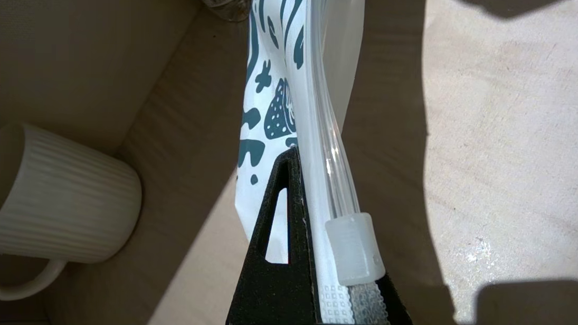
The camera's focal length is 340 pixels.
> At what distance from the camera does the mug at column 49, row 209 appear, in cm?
approximately 21.5 cm
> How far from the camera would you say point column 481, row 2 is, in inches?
approximately 7.7 in
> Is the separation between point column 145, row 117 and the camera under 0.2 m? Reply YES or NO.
NO
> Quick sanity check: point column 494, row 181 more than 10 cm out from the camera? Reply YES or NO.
YES
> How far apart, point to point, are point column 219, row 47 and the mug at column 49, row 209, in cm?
approximately 18.3 cm
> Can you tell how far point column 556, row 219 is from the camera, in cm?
approximately 14.6 cm
